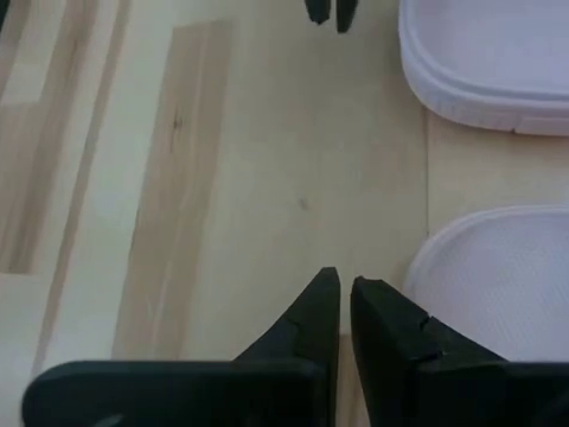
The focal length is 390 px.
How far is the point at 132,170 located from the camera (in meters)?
0.194

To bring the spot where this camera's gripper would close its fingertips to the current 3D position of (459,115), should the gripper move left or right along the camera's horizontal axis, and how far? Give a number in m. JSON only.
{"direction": "right", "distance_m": 0.048}

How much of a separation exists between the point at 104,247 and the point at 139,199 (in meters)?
0.028

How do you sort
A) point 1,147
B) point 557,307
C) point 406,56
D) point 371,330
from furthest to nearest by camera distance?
point 1,147, point 406,56, point 557,307, point 371,330

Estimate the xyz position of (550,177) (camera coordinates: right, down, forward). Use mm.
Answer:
(94, -13, 129)

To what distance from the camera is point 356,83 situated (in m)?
0.165

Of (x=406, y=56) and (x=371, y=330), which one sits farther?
(x=406, y=56)

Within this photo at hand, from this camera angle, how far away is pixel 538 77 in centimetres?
13.2

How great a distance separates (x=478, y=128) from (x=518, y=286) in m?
0.064

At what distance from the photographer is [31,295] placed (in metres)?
0.193

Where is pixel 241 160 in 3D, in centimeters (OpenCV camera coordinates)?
(-1.9, -2.4, 17.4)

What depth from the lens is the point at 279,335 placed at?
0.218ft

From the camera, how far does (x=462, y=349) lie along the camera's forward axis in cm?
6.0

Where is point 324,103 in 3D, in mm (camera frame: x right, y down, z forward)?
(18, -48, 168)

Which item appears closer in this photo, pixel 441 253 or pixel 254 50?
pixel 441 253

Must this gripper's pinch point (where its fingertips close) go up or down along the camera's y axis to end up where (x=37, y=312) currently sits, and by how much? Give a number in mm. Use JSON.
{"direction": "down", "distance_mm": 28}

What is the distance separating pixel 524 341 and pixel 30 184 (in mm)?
241

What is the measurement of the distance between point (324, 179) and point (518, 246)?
2.99 inches

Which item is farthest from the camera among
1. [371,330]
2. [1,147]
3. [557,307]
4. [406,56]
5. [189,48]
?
[1,147]

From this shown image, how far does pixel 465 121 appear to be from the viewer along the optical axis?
0.458 feet

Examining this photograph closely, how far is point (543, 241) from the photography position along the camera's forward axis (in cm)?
10.7

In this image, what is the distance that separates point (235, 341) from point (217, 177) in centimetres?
7.2

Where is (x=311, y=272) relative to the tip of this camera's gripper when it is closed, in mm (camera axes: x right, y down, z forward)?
(-6, 4, 41)

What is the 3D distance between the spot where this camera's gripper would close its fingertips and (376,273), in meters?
0.037

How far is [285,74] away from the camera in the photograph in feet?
0.587

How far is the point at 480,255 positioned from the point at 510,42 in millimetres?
86
